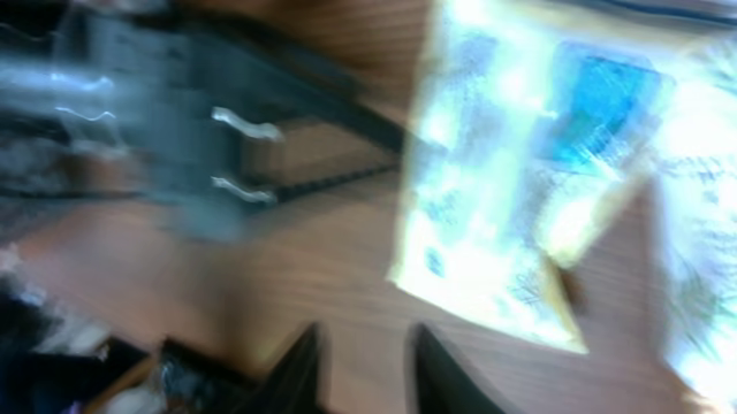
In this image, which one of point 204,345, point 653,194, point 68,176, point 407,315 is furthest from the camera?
point 204,345

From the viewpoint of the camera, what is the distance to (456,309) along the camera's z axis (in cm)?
30.0

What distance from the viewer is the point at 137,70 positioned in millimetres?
129

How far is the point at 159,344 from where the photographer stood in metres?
0.553

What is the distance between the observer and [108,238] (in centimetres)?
49.7

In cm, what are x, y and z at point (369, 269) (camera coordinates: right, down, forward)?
(0.3, 5.5, 32.2)

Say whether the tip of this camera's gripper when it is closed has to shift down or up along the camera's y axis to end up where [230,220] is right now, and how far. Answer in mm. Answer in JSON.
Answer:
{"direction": "up", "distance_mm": 30}

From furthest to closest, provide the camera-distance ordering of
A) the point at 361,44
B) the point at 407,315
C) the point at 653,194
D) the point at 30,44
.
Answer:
the point at 407,315, the point at 361,44, the point at 653,194, the point at 30,44

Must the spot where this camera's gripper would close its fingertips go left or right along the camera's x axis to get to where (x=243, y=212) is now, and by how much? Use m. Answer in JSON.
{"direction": "left", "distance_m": 0.042}

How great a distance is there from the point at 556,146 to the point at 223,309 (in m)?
0.398

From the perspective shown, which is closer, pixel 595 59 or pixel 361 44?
pixel 595 59

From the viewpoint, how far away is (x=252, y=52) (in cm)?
12.2

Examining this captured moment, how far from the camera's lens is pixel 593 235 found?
0.760ft

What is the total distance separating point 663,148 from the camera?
18.3cm

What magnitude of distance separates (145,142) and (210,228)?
0.130ft

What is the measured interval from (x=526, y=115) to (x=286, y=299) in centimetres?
28.9

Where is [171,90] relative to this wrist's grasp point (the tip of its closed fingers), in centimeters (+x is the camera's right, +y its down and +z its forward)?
(-6.5, -7.4, 3.1)

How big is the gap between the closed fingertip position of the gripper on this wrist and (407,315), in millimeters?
241

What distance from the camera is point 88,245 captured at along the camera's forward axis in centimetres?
53.1

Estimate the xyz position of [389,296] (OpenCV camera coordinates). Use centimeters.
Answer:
(2.1, 7.9, 32.4)

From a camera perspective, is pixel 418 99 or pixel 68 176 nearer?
pixel 418 99

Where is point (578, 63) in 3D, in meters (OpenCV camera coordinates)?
(0.112, -0.075, 0.195)

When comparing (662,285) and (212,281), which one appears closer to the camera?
(662,285)

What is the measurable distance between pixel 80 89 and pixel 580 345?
1.063ft

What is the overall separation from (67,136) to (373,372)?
1.068ft

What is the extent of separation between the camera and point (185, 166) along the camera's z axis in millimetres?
128

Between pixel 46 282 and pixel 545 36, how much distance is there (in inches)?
32.98
